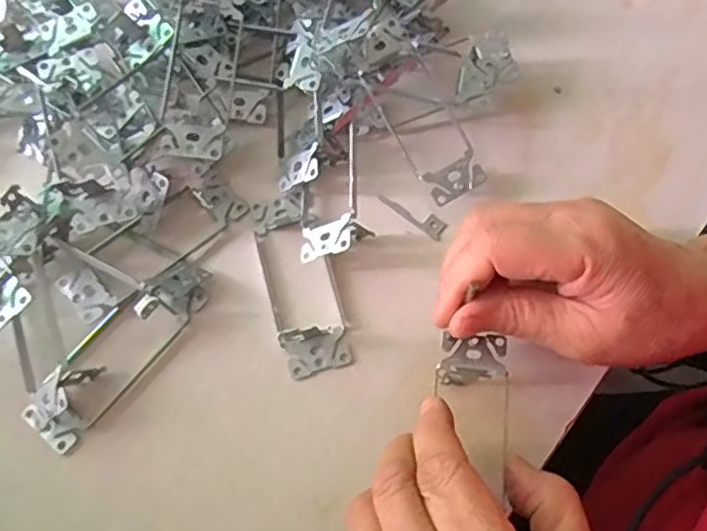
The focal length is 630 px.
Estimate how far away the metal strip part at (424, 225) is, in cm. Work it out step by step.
Edge pixels: (378, 195), (441, 238)
True size ≈ 4.4 cm
Size in the image = sqrt((441 - 378)^2 + (238 - 195)^2) = 76 px
Distance from the camera = focal length * true size / size in the image = 630 * 4.4 / 76 = 36.5 cm
